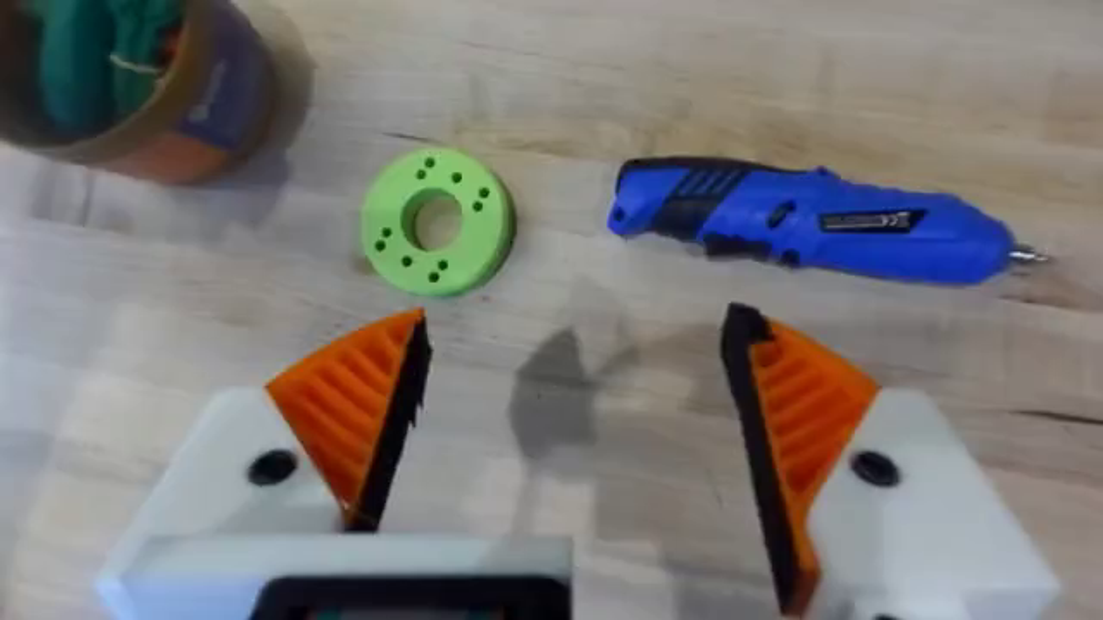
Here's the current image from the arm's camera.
Operator: How long is the blue powered screwdriver please? Roughly is fine. Answer in a sentence.
Robot: I'd say 197 millimeters.
Operator: From this photo, how wide is the blue powered screwdriver? Roughly is fine. Tell me briefly.
Robot: About 49 millimeters.
Operator: Give me the range from the camera to the blue powered screwdriver. Roughly is fine. Answer in a sentence.
Robot: The depth is 315 millimeters.
